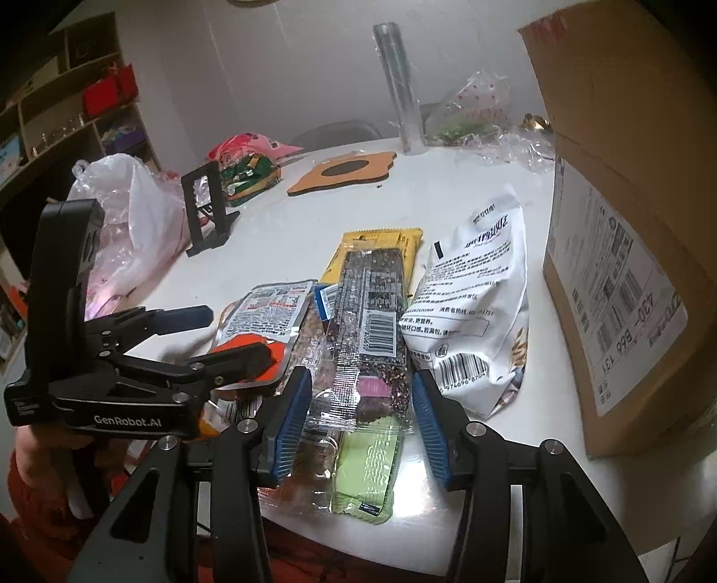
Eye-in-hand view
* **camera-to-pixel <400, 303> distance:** 157mm.
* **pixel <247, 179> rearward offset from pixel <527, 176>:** 173mm.
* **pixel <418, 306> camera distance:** 139mm.
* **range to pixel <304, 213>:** 384mm.
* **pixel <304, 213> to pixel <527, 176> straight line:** 351mm.
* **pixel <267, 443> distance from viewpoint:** 71mm.
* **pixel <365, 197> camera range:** 372mm.
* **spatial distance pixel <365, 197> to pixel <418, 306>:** 280mm.
